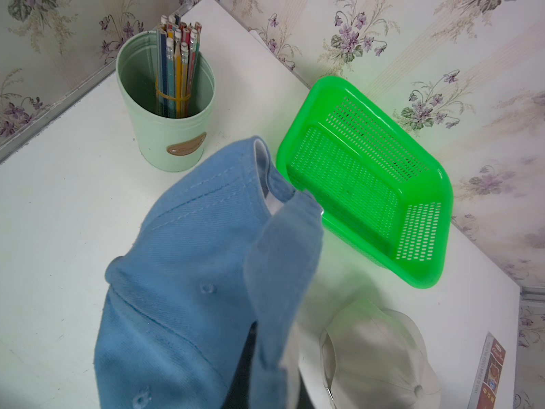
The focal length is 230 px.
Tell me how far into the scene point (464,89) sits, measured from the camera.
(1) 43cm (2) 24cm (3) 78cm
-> (1)
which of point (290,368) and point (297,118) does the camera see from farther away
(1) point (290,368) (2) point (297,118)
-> (2)
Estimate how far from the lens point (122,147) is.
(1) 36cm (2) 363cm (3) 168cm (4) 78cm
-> (1)
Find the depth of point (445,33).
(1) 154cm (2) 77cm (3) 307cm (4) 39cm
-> (4)
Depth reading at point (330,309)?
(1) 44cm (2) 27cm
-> (1)
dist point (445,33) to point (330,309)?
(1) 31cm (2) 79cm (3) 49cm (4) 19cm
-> (3)
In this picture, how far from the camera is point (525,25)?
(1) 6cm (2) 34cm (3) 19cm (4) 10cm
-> (2)
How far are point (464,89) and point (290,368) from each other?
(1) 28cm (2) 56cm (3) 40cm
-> (2)
